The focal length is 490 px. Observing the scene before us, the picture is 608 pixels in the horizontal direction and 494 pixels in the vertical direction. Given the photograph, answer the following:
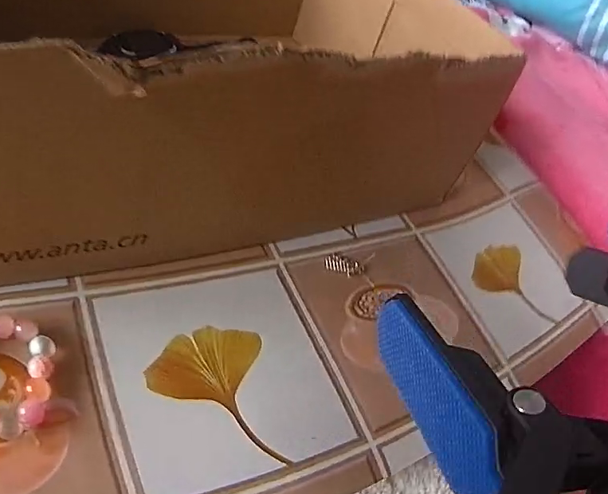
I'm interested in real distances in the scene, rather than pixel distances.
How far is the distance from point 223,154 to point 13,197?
3.06 inches

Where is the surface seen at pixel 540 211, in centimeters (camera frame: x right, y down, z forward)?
(17.8, -1.9, 33.6)

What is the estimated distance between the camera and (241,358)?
0.200 meters

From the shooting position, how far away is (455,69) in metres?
0.207

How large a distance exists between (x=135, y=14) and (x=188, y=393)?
0.917ft

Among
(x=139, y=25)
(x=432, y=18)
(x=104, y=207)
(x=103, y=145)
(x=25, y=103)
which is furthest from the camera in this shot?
(x=139, y=25)

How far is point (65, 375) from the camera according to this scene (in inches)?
6.53

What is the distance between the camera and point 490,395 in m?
0.084

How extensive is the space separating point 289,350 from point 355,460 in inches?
2.22

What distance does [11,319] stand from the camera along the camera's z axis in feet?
0.539

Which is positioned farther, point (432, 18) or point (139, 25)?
point (139, 25)

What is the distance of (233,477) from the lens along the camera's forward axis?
0.167m

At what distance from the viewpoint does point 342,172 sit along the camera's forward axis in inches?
8.88

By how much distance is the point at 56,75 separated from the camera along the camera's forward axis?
115 mm

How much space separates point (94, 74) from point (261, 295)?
131mm

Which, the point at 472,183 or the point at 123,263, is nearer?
the point at 123,263

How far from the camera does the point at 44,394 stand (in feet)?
0.505

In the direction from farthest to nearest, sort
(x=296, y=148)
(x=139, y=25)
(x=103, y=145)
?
(x=139, y=25), (x=296, y=148), (x=103, y=145)

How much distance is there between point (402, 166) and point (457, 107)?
4.3 cm

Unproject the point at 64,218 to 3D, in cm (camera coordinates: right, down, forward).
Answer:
(-8.6, -0.9, 16.3)

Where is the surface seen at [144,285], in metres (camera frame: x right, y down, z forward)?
(-0.068, 0.018, 0.205)

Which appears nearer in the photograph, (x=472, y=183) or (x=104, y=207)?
(x=104, y=207)

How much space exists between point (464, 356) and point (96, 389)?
0.440 ft
